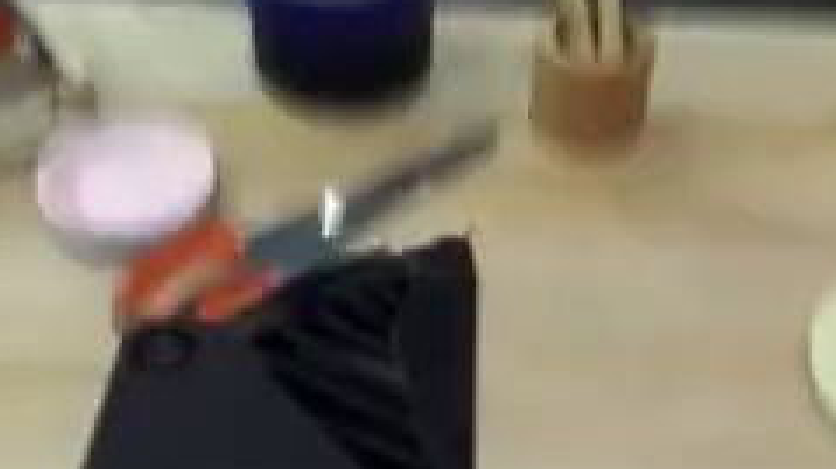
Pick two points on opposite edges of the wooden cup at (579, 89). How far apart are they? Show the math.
Actual size ≈ 5.6 cm
Endpoints: (533, 89), (648, 89)
Size in pixels = 648 - 533 = 115 px
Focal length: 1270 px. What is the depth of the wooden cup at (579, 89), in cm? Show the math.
Depth = focal length * actual size / size in pixels = 1270 * 5.6 / 115 = 61.8 cm
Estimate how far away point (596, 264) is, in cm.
58.0
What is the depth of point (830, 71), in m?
0.705
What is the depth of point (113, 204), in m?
0.580
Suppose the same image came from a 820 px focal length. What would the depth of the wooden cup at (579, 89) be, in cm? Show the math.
Depth = focal length * actual size / size in pixels = 820 * 5.6 / 115 = 39.9 cm
